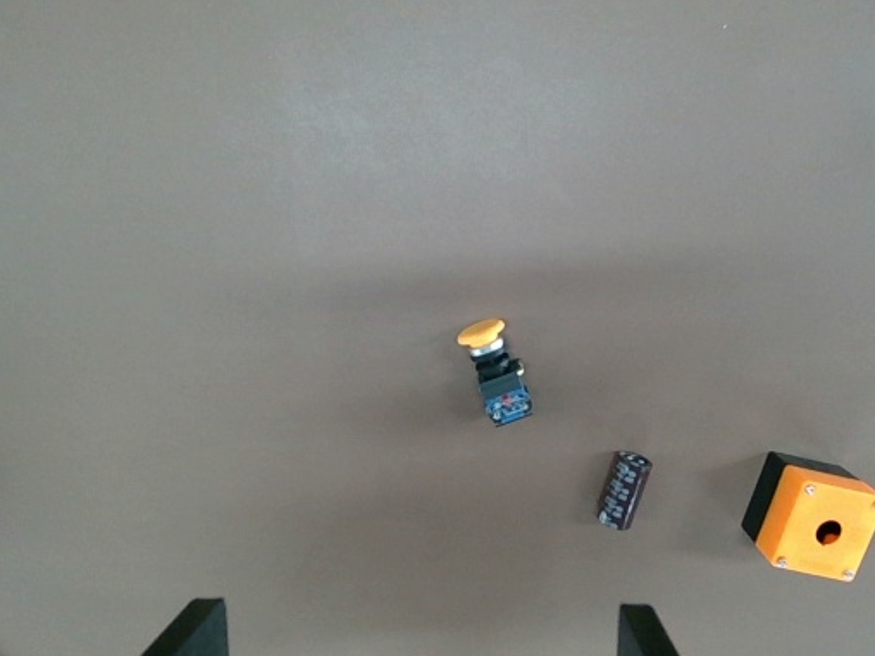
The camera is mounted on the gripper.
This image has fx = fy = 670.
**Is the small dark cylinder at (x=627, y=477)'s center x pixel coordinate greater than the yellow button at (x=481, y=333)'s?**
yes

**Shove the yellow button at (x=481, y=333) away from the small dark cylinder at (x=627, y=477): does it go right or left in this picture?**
left

